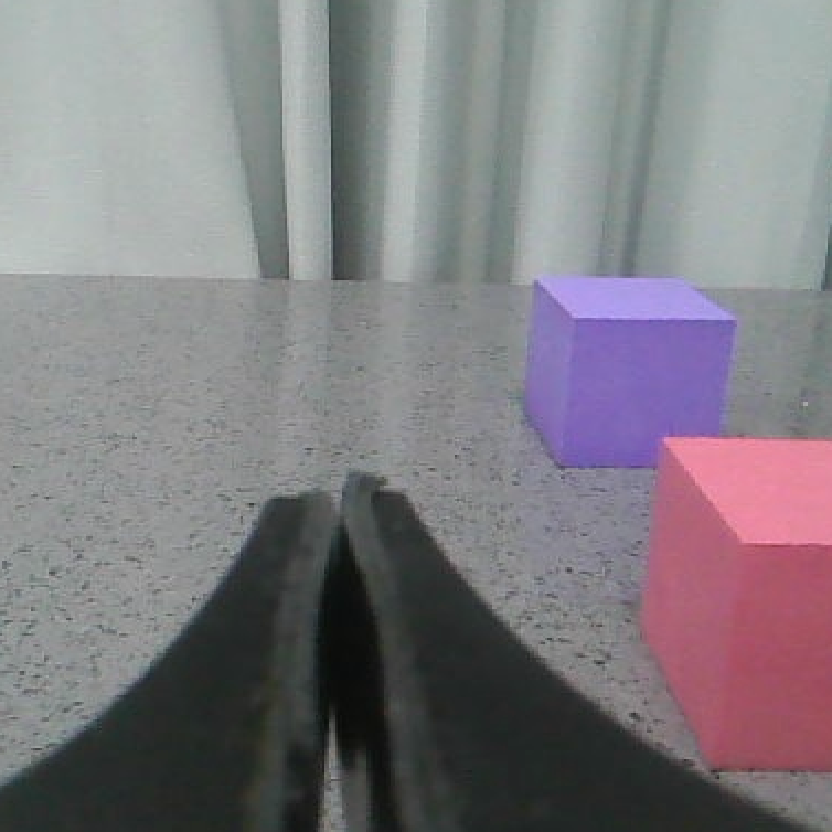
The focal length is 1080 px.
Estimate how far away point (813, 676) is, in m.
0.246
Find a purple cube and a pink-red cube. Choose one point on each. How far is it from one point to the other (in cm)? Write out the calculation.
Purple cube: pixel (627, 367), depth ~ 40.1 cm
Pink-red cube: pixel (819, 599), depth ~ 24.0 cm
Offset in the image plane ~ 4.3 cm
Depth offset = 40.1 - 24.0 = 16.1 cm
Straight-line distance = sqrt(offset in the image plane**2 + depth offset**2) = sqrt(4.3**2 + 16.1**2) = 16.7 cm
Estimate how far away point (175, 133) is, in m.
0.642
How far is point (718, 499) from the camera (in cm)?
25.6
